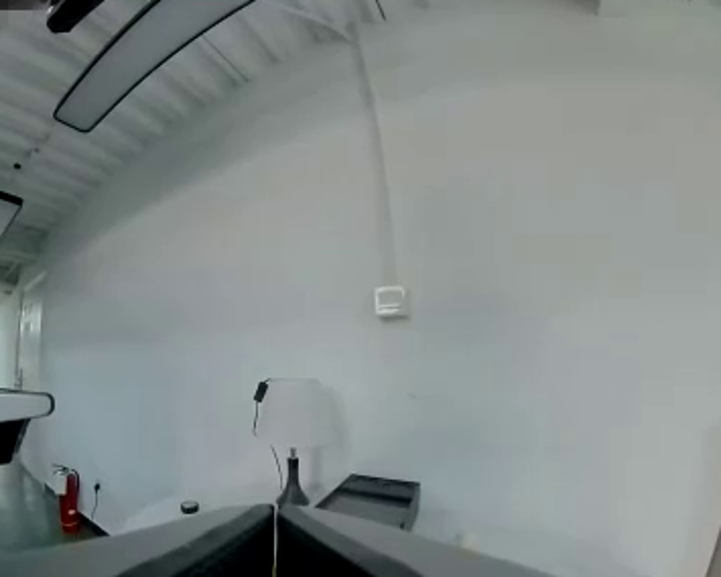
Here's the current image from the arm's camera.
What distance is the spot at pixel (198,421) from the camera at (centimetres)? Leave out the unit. 103.4
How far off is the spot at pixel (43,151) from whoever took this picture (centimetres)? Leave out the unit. 134.7
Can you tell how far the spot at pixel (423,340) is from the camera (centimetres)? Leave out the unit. 86.9
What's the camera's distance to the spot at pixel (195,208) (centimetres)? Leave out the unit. 131.7
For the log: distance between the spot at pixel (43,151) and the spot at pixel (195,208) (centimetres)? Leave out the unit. 142.8
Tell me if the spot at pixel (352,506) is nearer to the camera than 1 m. yes
